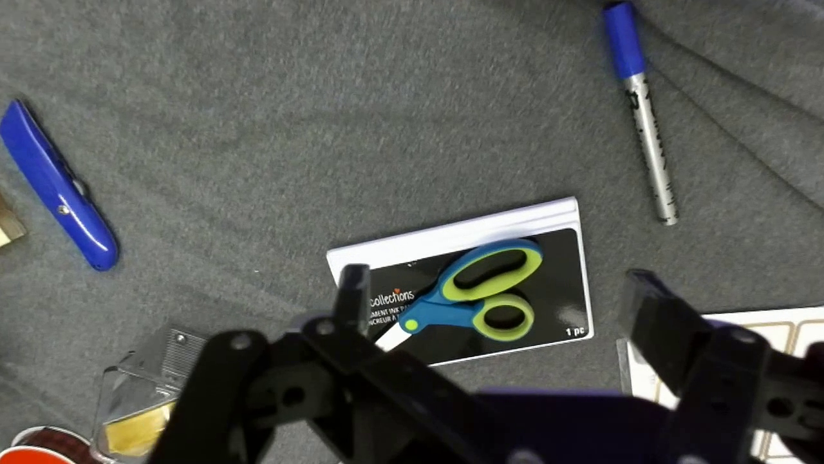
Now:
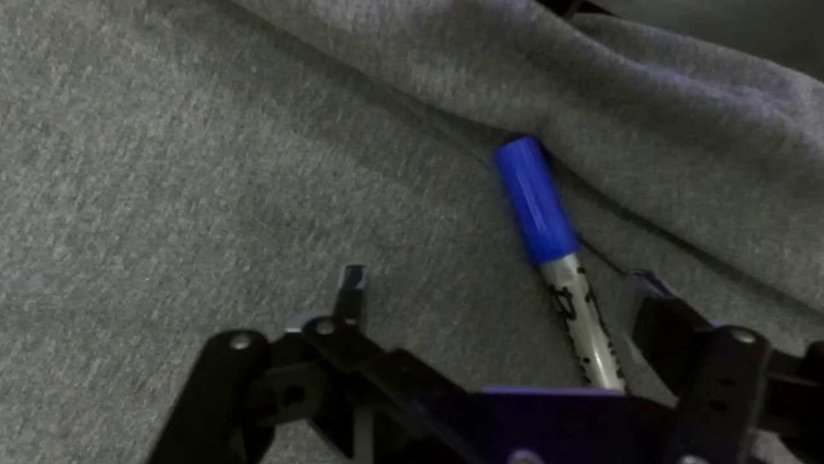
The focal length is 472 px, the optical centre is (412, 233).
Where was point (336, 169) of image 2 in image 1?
[506, 25]
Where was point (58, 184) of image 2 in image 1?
[355, 44]
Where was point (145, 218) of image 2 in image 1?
[401, 61]
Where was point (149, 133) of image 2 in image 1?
[401, 9]
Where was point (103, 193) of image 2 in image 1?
[379, 48]
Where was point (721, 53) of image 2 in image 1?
out of view
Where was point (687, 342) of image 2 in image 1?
on the gripper
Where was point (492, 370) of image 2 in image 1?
[588, 138]
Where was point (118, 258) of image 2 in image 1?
[389, 84]
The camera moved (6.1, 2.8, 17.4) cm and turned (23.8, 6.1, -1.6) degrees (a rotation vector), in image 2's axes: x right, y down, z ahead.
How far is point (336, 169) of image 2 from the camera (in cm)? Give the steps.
Same point in image 1: (506, 25)
Lens distortion: small
Corrected for the turn = (506, 25) rotated by (-23.8, -6.1, 1.6) degrees = (451, 236)
Parallax in x = 451 - 336 = 115 px
Pixels from centre = 451 - 412 = 39 px
Depth = (focal length * move right - pixels from centre * move ahead) / parallax = (472 * 6.1 - 39 * 17.4) / 115 = (2879.2 - 678.6) / 115 = 2200.6 / 115 = 19.1 cm
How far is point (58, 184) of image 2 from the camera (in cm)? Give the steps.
Same point in image 1: (355, 44)
Lens distortion: small
Corrected for the turn = (355, 44) rotated by (-23.8, -6.1, 1.6) degrees = (311, 246)
Parallax in x = 311 - 58 = 253 px
Pixels from centre = 311 - 412 = -101 px
Depth = (focal length * move right - pixels from centre * move ahead) / parallax = (472 * 6.1 - (-101) * 17.4) / 253 = (2879.2 - (-1757.4)) / 253 = 4636.6 / 253 = 18.3 cm
